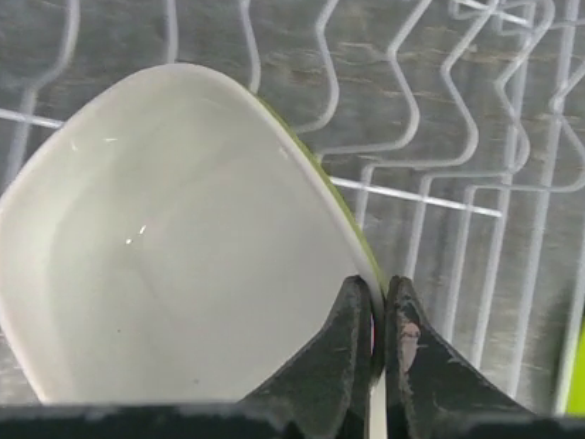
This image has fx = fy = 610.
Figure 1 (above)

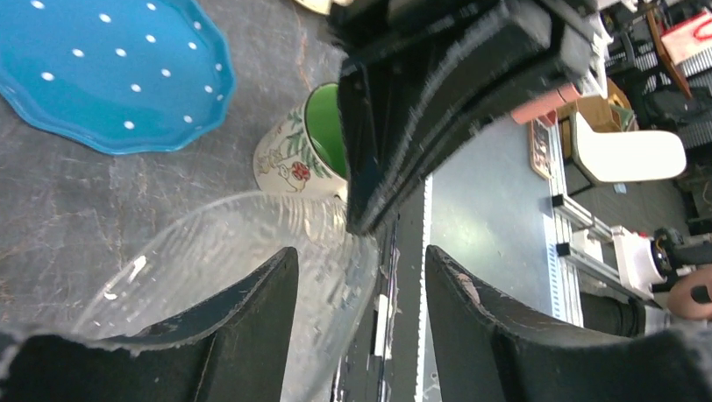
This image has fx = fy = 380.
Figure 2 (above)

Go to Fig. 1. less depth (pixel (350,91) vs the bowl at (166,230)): the bowl at (166,230)
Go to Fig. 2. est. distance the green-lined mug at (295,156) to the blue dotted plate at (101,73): 179 mm
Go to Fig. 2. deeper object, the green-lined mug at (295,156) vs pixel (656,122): pixel (656,122)
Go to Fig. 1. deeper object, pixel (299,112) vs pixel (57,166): pixel (299,112)
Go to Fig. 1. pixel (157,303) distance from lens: 193 mm
